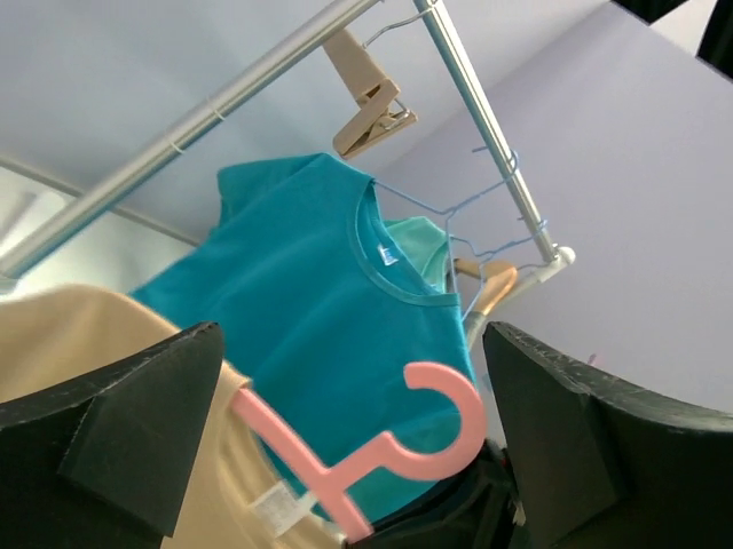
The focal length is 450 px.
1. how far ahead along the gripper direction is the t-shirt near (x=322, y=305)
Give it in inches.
9.1 in
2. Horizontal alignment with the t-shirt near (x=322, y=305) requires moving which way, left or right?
left
